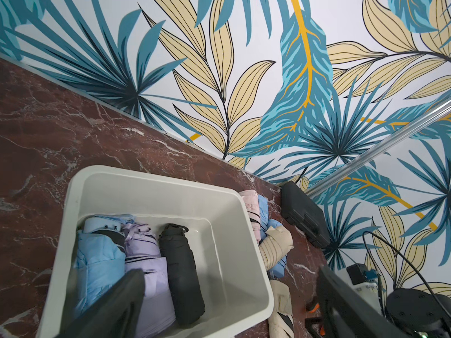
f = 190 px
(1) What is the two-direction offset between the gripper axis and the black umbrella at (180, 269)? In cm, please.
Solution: Left: 8.7cm, then down: 22.1cm
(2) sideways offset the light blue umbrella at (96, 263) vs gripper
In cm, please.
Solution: Left: 18.2cm
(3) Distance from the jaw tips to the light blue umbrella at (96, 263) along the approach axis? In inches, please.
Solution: 4.5in
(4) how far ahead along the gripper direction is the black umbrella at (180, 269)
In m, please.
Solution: 0.167m
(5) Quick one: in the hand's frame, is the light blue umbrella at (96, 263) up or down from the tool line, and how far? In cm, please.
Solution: Down: 13.9cm
